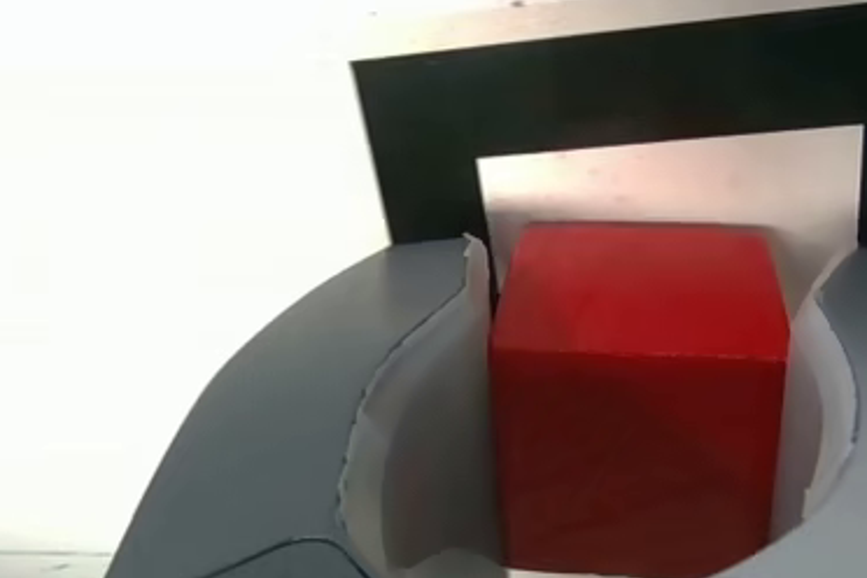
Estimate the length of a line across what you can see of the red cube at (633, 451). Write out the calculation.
Physical size ≈ 5.5 cm
Endpoints: (627, 574), (645, 225)
Size in pixels = √((645 - 627)² + (574 - 225)²) = 349 px
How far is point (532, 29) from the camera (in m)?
0.139
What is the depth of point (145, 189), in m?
0.165
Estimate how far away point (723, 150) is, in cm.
14.5
